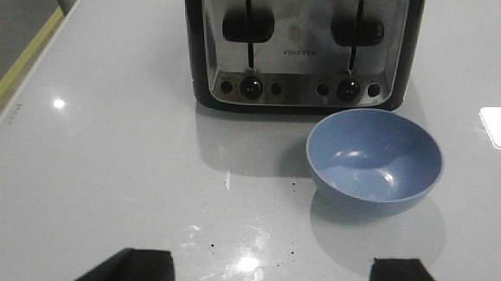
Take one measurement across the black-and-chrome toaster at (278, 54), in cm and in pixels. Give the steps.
True size ≈ 25.3 cm
Edges: (189, 54), (413, 54)
Size in pixels = 413 − 189 = 224 px
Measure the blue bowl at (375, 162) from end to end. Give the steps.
True size ≈ 13.0 cm
Edges: (307, 142), (436, 180)
Size in pixels = √((436 − 307)² + (180 − 142)²) = 134 px
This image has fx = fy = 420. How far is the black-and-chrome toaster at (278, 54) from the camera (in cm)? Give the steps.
Depth = focal length × true size ÷ size in pixels = 420 × 25.3 ÷ 224 = 47.4 cm
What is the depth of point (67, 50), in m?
0.65
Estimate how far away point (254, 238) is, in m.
0.42
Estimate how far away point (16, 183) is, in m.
0.47
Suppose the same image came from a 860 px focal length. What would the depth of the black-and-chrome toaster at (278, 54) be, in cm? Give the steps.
Depth = focal length × true size ÷ size in pixels = 860 × 25.3 ÷ 224 = 97.1 cm
